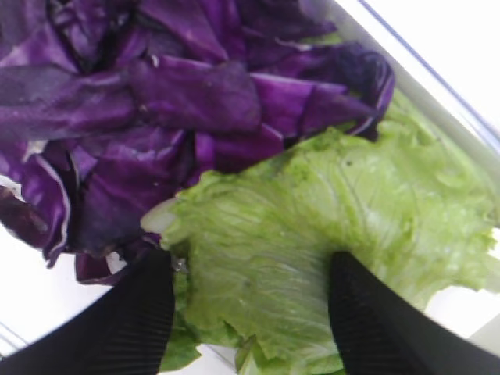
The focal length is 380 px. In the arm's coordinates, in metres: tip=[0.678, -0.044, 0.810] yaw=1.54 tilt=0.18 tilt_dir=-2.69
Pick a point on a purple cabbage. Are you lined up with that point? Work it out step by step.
Purple cabbage: pixel (130, 97)
Going straight down, the gripper lands at: (250, 253)
Offset right in the picture ~ -0.036 m
Offset up in the picture ~ 0.049 m
Picture right, in the arm's axes = (cos(yaw), sin(yaw)) = (cos(1.54), sin(1.54)) = (0.031, 1.000)
Picture up, in the arm's axes = (-sin(yaw), cos(yaw)) = (-1.000, 0.031)
Move = offset right * picture right + offset up * picture up = -0.036 * (0.031, 1.000) + 0.049 * (-1.000, 0.031) = (-0.050, -0.034) m
Target = tip + move = (0.678, -0.044) + (-0.050, -0.034) = (0.628, -0.078) m
Distance to move = sqrt((-0.050)**2 + (-0.034)**2) = 0.060 m
Lined up (within 0.02 m)? 0.060 >= 0.02, so no
